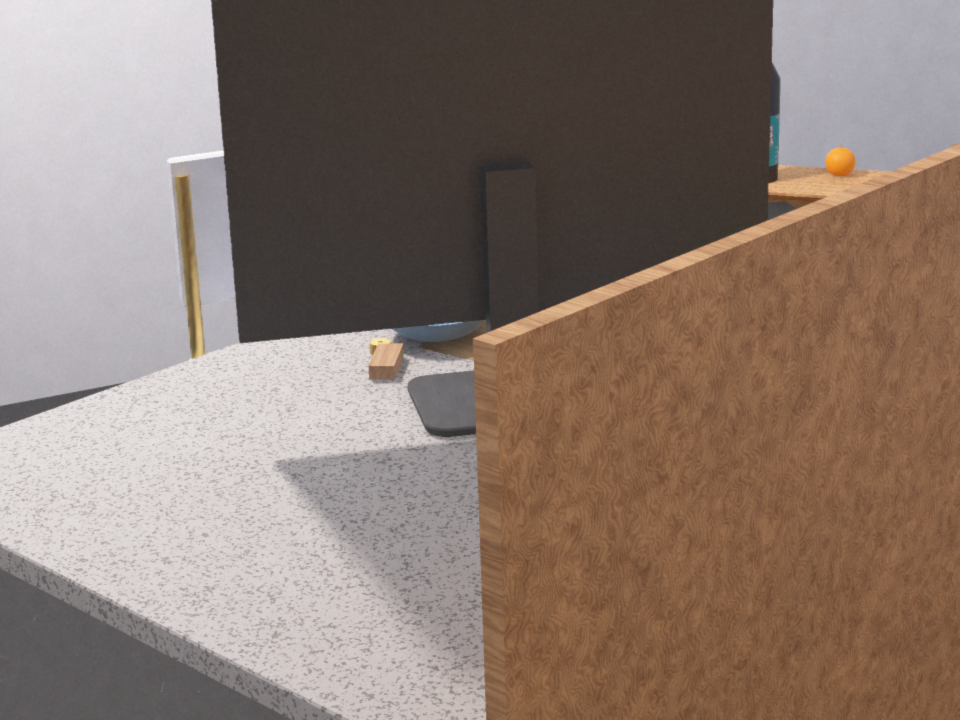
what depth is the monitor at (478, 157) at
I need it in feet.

approximately 6.5 feet

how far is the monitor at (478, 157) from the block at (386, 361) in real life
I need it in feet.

approximately 1.0 feet

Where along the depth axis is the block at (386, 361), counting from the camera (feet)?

approximately 7.1 feet

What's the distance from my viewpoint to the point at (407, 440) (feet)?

approximately 6.6 feet

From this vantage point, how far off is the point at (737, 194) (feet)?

approximately 6.7 feet

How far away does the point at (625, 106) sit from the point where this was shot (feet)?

approximately 6.5 feet

